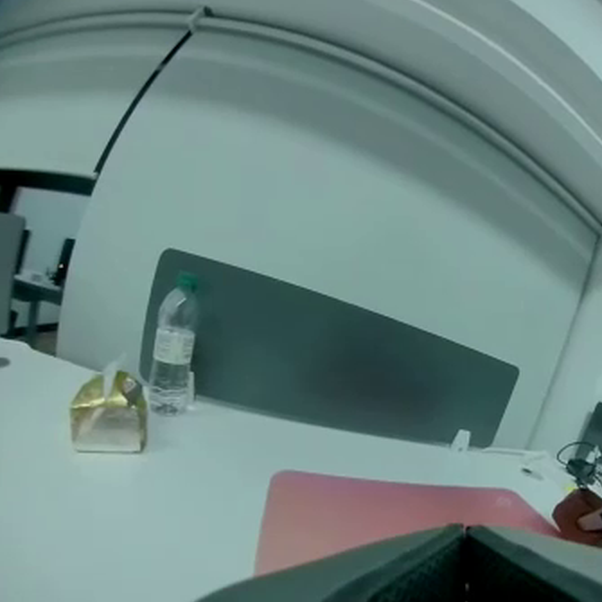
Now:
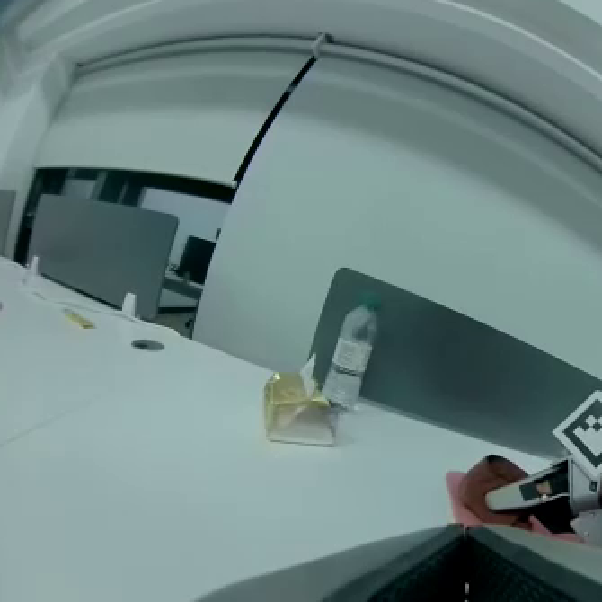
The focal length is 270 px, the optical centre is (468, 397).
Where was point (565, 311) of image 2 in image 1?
[447, 285]
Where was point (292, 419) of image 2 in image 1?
[91, 424]
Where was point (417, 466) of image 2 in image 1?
[239, 469]
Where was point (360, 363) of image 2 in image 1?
[180, 355]
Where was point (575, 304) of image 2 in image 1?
[459, 277]
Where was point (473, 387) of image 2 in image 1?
[324, 371]
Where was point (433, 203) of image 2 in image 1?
[294, 175]
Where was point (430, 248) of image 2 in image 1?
[289, 224]
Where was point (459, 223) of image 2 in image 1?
[322, 195]
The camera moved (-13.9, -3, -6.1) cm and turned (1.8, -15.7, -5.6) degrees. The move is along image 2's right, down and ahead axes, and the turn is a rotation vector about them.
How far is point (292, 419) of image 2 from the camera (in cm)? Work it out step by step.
Same point in image 1: (91, 424)
Lens distortion: too large to triangulate
Depth ≈ 31.5 cm
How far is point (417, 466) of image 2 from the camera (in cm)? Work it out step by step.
Same point in image 1: (239, 469)
Lens distortion: too large to triangulate
Depth ≈ 41.7 cm
